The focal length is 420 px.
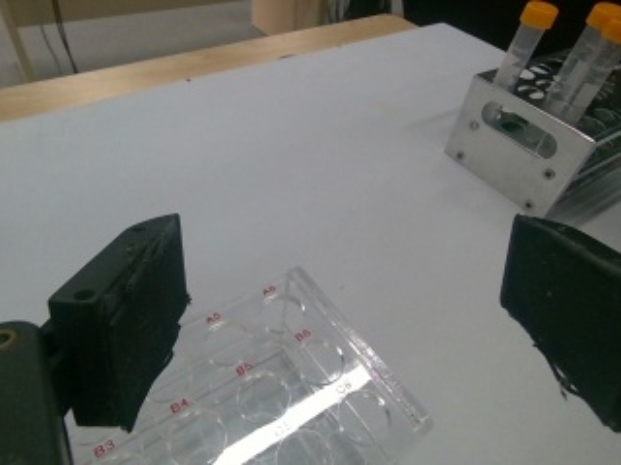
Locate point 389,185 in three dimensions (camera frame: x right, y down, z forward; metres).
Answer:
(0.063, -0.038, 0.339)

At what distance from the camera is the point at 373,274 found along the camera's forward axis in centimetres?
27.4

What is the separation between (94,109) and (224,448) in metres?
0.34

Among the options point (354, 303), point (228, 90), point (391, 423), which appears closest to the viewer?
point (391, 423)

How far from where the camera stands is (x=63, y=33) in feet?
4.22

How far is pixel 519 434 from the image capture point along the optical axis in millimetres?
211

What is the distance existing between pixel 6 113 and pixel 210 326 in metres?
0.37

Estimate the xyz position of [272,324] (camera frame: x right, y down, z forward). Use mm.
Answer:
(-14, 35, 160)

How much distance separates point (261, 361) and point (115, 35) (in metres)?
2.33

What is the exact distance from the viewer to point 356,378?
147mm

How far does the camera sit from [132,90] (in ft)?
1.43

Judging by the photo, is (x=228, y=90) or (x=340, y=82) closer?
(x=228, y=90)

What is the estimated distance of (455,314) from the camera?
258 millimetres

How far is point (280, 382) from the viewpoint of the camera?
146mm

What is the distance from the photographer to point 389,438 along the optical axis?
13.5 centimetres

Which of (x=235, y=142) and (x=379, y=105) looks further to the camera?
(x=379, y=105)

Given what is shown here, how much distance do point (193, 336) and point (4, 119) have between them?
357 mm
